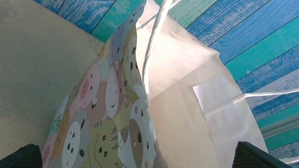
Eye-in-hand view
How far in front of the end effector tip, along its axis, is the bag @ <179, 129>? Tell me briefly.
157 mm.
To get my fingers lined up with the bag @ <179, 129>, which way and how far do I move sideways? Tell me briefly.
Approximately 57 mm right.
